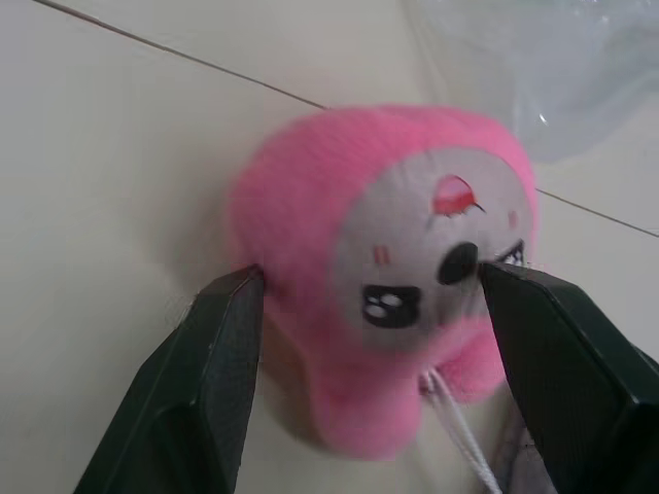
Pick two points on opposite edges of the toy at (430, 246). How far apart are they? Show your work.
Physical size ~ 7.7 cm
Edge pixels: (272, 320), (535, 199)
Apparent size = sqrt((535 - 272)**2 + (320 - 199)**2) = 289 px
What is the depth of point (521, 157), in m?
0.11
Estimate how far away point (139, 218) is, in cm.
11.4
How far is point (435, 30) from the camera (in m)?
0.18
